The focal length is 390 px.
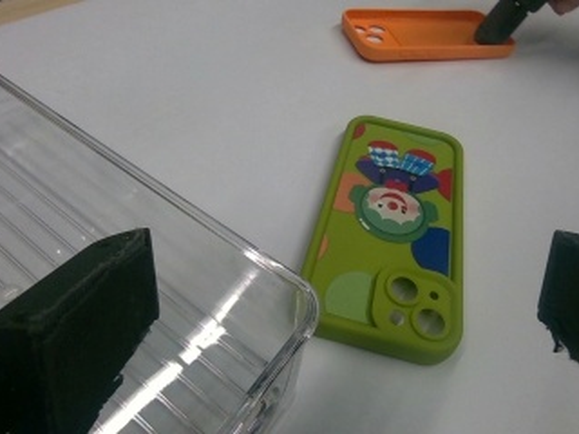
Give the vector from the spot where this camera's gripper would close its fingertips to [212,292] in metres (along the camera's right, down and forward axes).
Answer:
(-0.052, 0.027, 0.072)

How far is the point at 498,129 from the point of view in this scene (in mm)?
278

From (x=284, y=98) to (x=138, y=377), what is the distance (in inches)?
8.04

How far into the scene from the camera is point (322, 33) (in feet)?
1.161

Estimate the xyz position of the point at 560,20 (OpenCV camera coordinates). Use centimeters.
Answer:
(29.2, -21.2, 40.4)

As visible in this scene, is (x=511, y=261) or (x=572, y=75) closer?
(x=511, y=261)

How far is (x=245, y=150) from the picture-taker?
248 mm

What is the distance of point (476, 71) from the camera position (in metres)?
0.328

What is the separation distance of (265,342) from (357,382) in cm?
4.2

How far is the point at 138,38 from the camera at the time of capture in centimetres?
32.8

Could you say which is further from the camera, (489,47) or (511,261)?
(489,47)

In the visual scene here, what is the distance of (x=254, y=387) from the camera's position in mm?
93

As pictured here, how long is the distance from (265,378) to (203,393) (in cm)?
7.6

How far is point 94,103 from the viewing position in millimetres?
270

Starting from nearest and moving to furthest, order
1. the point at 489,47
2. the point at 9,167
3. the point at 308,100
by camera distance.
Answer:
the point at 9,167
the point at 308,100
the point at 489,47

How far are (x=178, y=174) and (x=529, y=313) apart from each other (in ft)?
0.661

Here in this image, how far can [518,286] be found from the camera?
0.636 feet

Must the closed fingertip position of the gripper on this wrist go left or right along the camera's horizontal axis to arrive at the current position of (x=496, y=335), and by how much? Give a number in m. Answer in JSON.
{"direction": "right", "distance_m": 0.080}

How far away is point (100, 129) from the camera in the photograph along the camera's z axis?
0.255 metres

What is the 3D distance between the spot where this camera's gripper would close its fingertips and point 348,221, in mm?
88

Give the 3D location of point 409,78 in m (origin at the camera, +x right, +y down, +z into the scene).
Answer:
(0.098, -0.113, 0.314)

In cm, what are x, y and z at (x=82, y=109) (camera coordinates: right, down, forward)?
(-13.7, -7.1, 26.7)

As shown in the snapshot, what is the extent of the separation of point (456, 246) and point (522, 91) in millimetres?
201

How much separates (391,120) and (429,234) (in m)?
0.092

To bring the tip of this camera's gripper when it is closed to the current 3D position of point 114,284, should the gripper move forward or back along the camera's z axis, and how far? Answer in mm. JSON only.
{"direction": "back", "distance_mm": 41}

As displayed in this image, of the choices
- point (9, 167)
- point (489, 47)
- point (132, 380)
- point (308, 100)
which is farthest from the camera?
point (489, 47)

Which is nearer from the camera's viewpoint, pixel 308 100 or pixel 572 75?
pixel 308 100
